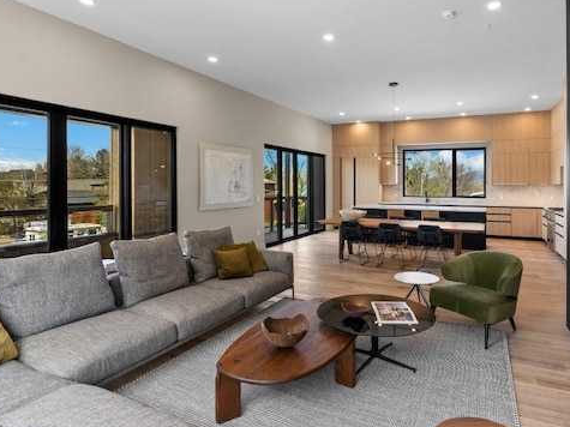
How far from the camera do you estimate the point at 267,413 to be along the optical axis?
2.38 metres

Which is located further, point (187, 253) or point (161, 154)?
point (161, 154)

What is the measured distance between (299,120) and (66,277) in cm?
729

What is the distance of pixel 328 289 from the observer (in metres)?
5.13

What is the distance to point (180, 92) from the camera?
600cm

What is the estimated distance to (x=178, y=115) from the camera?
5.97m

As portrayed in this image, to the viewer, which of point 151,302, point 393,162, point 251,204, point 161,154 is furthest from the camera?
point 393,162

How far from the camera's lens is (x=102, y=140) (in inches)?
204

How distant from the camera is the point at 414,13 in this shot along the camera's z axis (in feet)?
13.1

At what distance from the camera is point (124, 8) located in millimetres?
4117

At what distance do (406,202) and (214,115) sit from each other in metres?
6.16

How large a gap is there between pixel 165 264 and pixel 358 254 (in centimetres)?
465

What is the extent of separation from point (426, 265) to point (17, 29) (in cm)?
635

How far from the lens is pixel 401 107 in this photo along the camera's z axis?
28.2 feet

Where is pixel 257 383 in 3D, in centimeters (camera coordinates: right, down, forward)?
(-15, 94, 213)

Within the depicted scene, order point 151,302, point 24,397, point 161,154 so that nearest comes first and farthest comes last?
point 24,397 < point 151,302 < point 161,154

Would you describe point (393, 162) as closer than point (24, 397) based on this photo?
No

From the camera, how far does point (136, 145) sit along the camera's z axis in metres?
5.54

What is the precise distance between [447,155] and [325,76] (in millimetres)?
5390

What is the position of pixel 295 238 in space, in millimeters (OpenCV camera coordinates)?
(290, 622, 9715)

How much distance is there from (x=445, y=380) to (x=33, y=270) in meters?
3.04

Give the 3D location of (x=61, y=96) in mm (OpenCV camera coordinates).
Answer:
(-2468, -1301, 4440)

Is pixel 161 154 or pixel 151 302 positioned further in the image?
pixel 161 154
